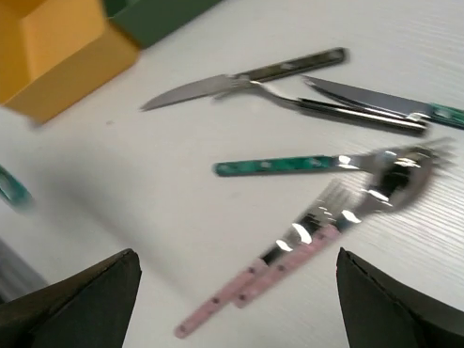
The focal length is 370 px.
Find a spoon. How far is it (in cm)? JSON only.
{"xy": [395, 188], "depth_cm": 29.8}
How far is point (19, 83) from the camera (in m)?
0.489
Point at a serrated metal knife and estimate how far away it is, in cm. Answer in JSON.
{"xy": [222, 83], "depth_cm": 38.9}
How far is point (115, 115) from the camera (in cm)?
44.6
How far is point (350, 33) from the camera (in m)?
0.345
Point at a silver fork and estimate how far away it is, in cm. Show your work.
Position in the image: (318, 216)
Edges: (191, 333), (345, 189)
Size in pixels = √((345 - 191)² + (333 - 189)²) = 211 px
Real size ≈ 20.1 cm
Distance = focal length × real size / size in pixels = 370 × 20.1 / 211 = 35.2 cm
